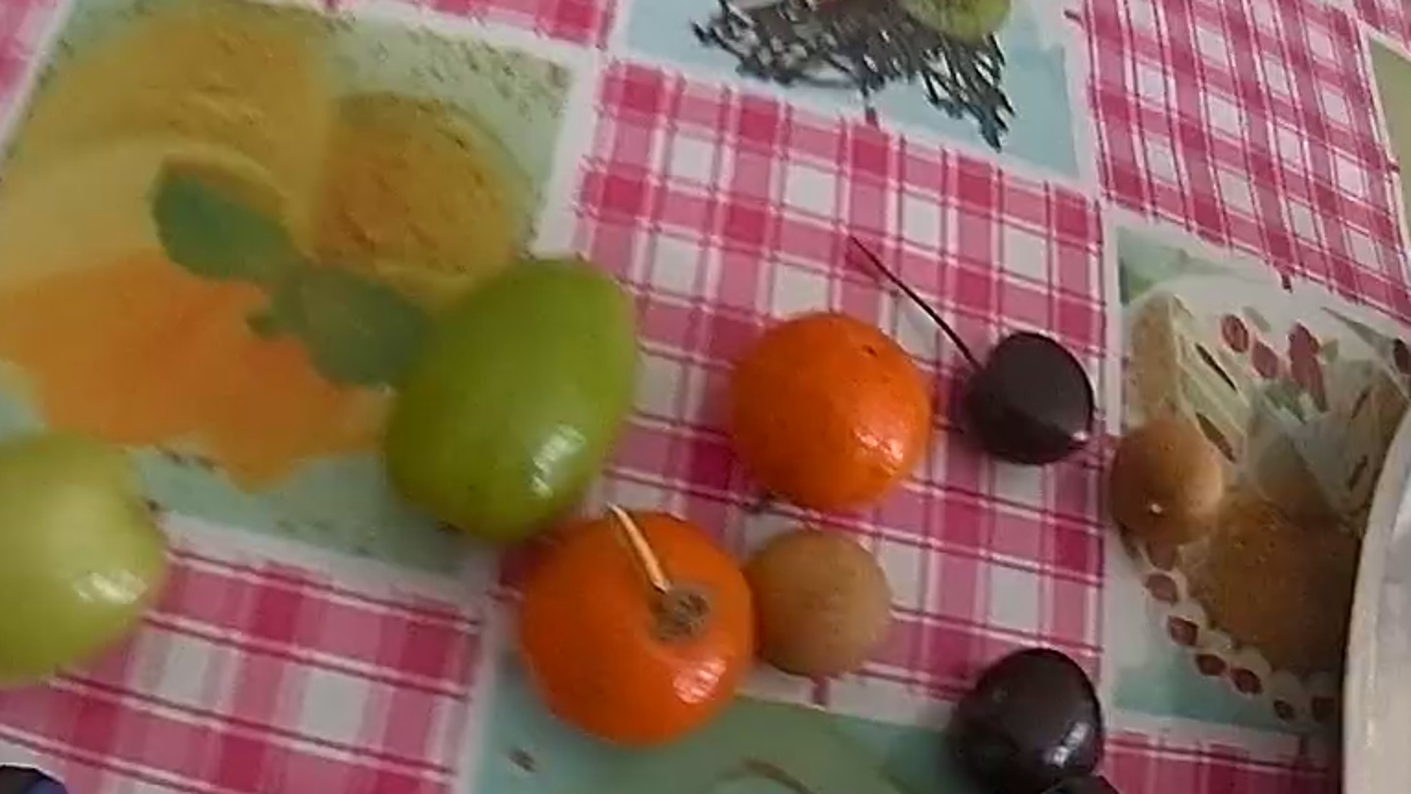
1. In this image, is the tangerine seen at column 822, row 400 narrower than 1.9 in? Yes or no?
Yes.
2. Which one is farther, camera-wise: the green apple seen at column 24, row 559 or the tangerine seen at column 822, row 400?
The tangerine.
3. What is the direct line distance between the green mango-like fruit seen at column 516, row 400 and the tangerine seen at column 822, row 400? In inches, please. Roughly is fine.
Approximately 2 in.
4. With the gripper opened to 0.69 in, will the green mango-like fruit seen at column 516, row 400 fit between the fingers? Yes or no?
No.
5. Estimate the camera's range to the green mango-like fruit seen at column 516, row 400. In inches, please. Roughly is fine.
Approximately 7 in.
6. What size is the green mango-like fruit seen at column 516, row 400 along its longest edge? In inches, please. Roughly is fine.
Approximately 2 in.
